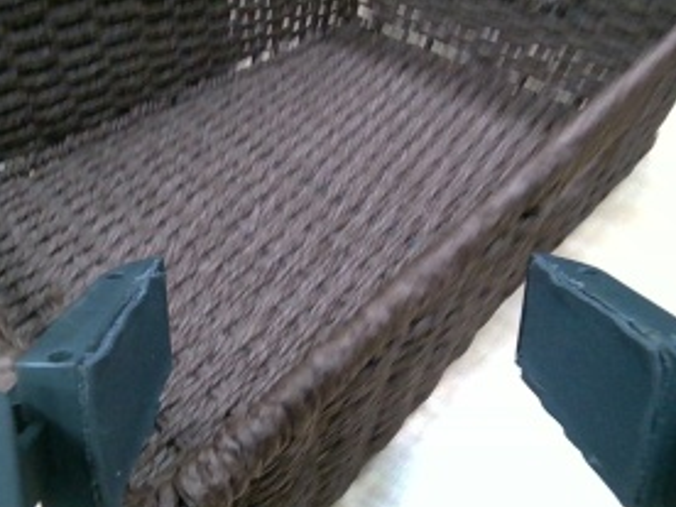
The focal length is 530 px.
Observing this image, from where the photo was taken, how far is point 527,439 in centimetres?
22.8

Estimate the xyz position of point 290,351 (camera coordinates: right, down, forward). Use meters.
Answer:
(-0.022, 0.044, 0.242)

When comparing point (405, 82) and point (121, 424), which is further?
point (405, 82)

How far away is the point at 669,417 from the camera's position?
0.234 ft

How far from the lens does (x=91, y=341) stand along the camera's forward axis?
69mm

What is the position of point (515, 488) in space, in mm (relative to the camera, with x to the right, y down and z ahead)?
(69, 92, 214)

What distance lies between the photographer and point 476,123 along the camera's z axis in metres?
0.372

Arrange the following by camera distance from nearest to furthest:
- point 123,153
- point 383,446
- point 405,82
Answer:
point 383,446 → point 123,153 → point 405,82

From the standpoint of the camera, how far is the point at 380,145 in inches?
13.75

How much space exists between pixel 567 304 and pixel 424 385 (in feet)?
0.433

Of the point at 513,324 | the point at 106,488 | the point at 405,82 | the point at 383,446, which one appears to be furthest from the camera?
the point at 405,82

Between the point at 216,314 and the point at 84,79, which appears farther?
the point at 84,79

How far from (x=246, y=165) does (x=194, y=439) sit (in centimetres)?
17.4

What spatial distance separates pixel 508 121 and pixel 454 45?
0.099 meters

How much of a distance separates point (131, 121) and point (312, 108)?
124 millimetres

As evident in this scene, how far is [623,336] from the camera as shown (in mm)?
77

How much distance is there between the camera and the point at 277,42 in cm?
42.3

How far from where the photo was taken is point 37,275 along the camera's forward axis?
0.849 feet

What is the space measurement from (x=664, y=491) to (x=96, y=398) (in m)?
0.076

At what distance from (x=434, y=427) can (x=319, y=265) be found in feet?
0.319

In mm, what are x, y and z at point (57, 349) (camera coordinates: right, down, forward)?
(-37, 13, 67)

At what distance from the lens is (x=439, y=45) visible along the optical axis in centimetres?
44.0

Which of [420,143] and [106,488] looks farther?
[420,143]
